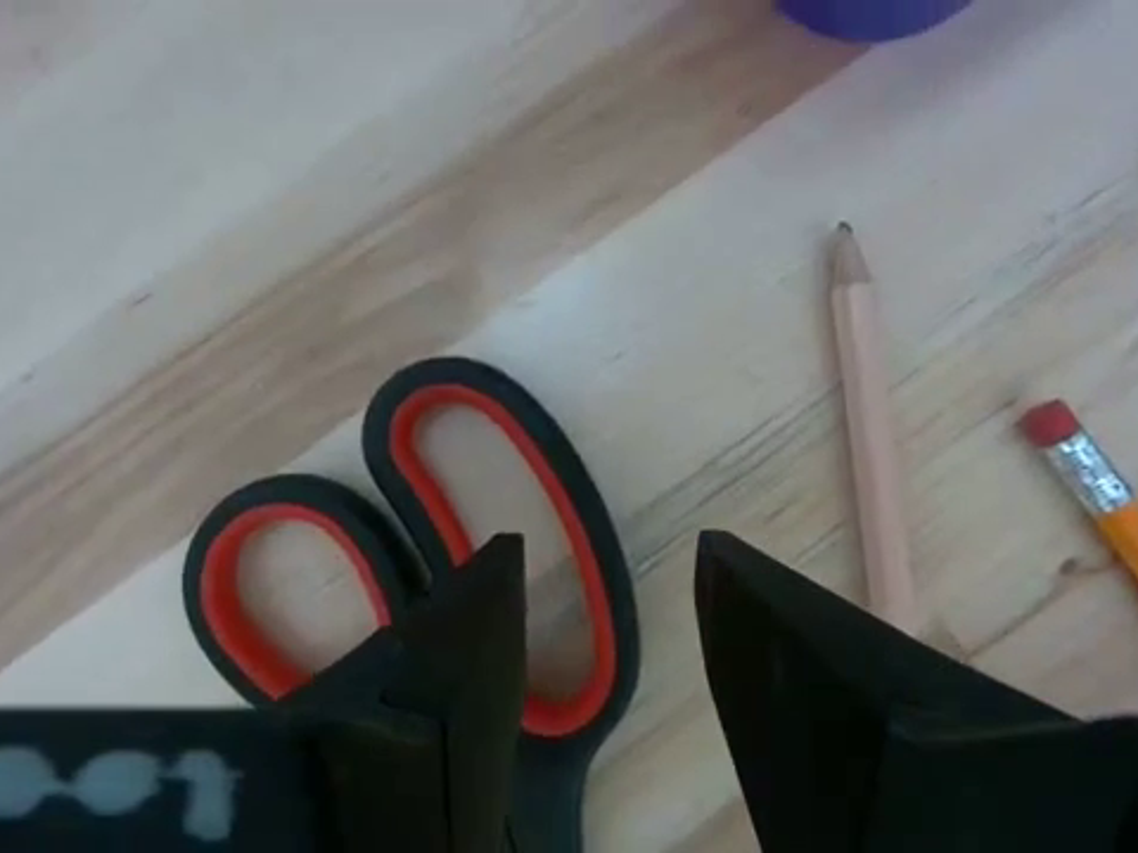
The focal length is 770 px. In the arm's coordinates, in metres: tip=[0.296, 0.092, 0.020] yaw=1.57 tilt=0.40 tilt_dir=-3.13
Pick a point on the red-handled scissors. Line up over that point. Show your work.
Red-handled scissors: pixel (586, 527)
Where the gripper would land: (608, 551)
Gap right in the image ≈ -0.003 m
Gap up in the image ≈ 0.004 m
Image right, in the arm's axes = (cos(yaw), sin(yaw)) = (cos(1.57), sin(1.57)) = (0.001, 1.000)
Image up, in the arm's axes = (-sin(yaw), cos(yaw)) = (-1.000, 0.001)
Move = gap right · image right + gap up · image up = -0.003 · (0.001, 1.000) + 0.004 · (-1.000, 0.001) = (-0.004, -0.003) m
Target = tip + move = (0.296, 0.092) + (-0.004, -0.003) = (0.292, 0.089) m
Length of the move = √((-0.004)² + (-0.003)²) = 0.005 m
Lined up before moving (within 0.02 m)? 0.005 < 0.02, so yes
